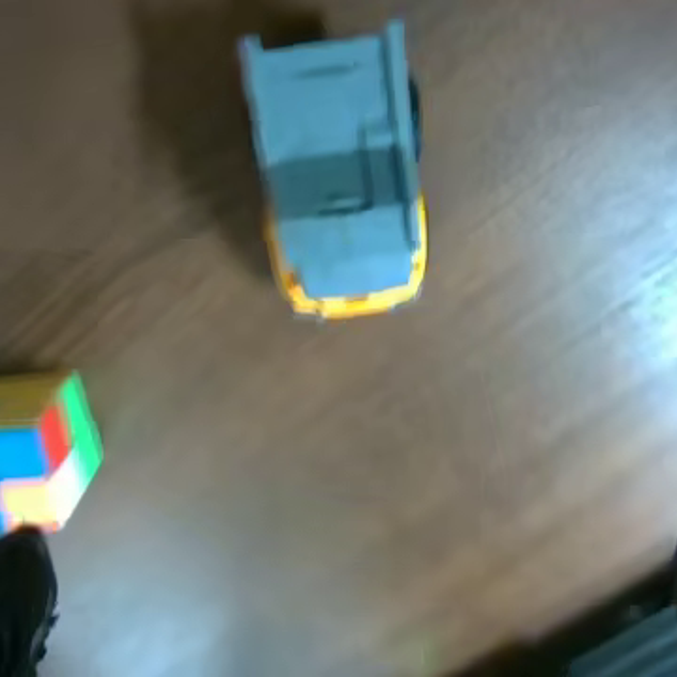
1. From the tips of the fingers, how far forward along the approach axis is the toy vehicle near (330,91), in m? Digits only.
0.125
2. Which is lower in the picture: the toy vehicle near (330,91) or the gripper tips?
The gripper tips.
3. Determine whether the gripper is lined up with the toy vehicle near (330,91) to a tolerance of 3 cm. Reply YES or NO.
NO.
